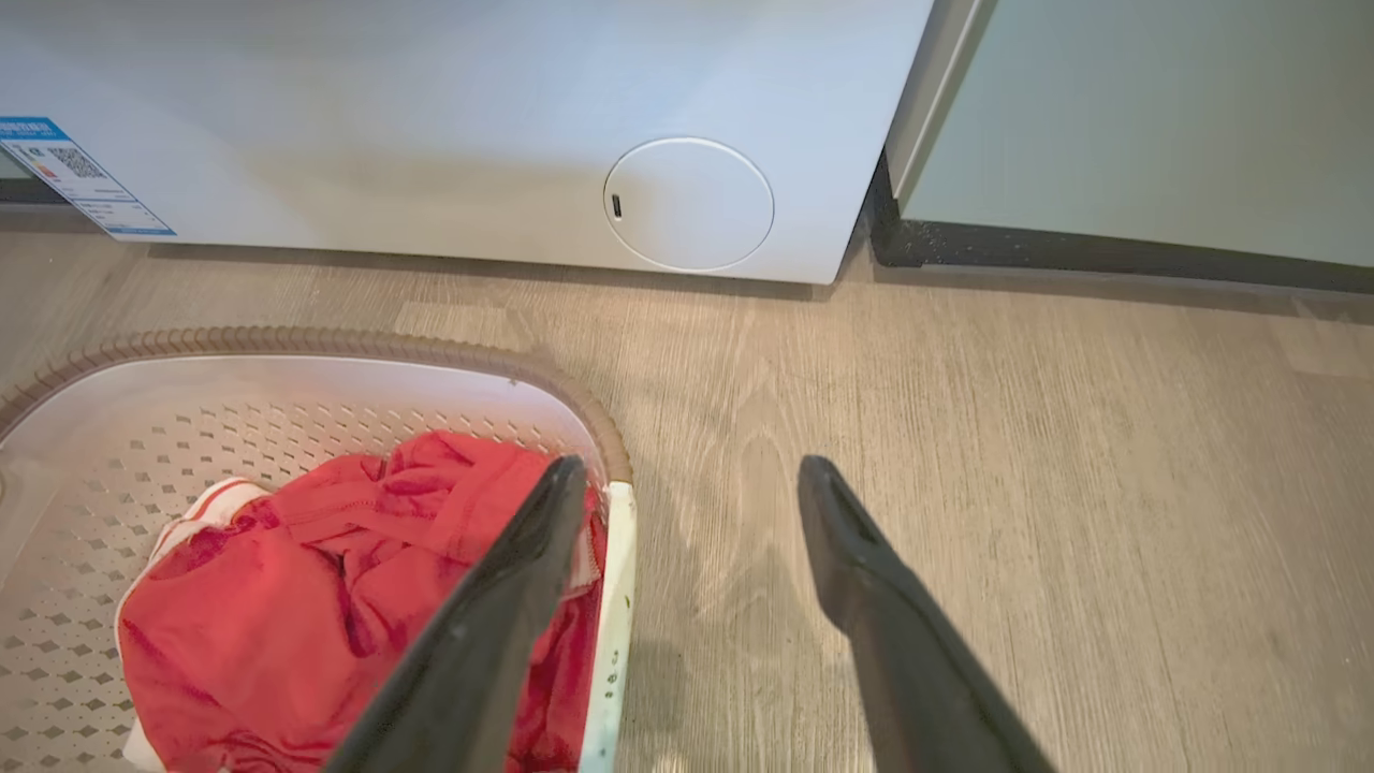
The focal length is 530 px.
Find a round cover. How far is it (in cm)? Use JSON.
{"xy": [689, 203], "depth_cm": 33.9}
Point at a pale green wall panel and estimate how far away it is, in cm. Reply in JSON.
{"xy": [1158, 118], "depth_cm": 27.3}
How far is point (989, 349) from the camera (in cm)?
41.3
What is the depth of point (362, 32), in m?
0.254
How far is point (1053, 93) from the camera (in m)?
0.268
